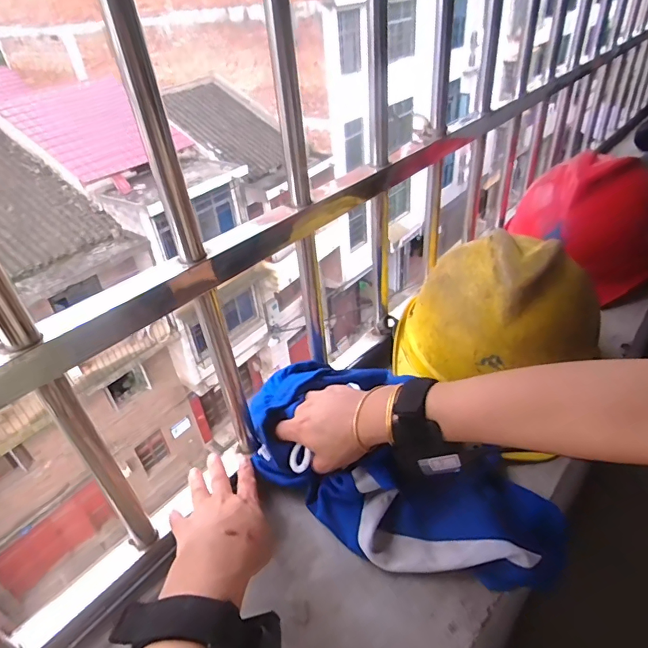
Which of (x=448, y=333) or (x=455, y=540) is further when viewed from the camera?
(x=448, y=333)

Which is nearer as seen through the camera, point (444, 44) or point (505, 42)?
point (444, 44)

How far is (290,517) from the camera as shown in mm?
420

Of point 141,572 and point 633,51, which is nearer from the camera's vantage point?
point 141,572

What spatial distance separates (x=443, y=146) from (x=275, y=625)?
1.892 feet

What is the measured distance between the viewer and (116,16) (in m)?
0.242

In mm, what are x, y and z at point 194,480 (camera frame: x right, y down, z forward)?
(-121, 146, 425)

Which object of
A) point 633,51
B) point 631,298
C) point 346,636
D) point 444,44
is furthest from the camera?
point 633,51

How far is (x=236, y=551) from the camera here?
29.4 cm

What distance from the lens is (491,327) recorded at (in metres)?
0.436

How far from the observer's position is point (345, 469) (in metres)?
0.411

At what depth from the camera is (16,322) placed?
25.4 cm

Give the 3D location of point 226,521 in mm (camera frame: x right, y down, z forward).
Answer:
(-68, 138, 318)

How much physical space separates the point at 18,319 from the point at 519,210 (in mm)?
716

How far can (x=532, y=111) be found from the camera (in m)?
0.746

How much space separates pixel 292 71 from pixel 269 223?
0.121 m

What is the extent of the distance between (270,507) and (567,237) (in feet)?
1.734

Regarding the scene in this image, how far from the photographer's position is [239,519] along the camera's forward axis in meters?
0.325

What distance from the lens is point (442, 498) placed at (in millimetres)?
387

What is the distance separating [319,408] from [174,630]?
0.640 ft

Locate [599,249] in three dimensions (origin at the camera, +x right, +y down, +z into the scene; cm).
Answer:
(38.3, -10.3, 63.2)

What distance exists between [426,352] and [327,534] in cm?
20.8

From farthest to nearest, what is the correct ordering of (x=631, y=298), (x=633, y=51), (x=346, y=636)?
(x=633, y=51), (x=631, y=298), (x=346, y=636)
